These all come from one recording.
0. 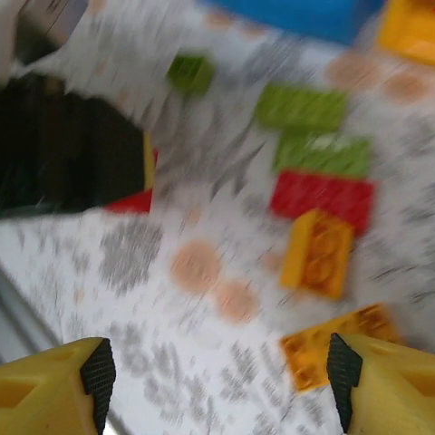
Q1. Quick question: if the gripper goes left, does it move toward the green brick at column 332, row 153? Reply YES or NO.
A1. NO

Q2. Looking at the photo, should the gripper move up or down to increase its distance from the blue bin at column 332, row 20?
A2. Down

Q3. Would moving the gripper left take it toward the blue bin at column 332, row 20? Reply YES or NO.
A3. NO

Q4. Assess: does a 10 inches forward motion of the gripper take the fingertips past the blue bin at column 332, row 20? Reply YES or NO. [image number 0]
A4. YES

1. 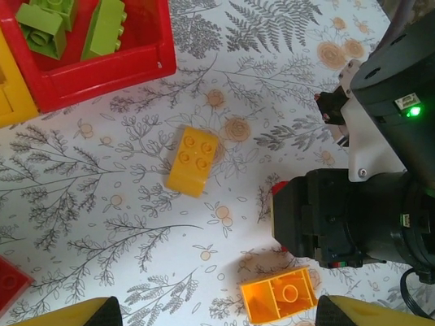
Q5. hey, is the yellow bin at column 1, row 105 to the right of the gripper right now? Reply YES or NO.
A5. NO

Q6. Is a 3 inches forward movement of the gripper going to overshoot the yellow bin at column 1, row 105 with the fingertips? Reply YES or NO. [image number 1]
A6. NO

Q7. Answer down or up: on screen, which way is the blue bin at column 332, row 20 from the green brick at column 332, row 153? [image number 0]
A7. Up

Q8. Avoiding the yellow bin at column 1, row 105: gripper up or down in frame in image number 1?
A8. Down

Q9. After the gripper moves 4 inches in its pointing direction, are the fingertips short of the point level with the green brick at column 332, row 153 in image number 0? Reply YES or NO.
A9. YES

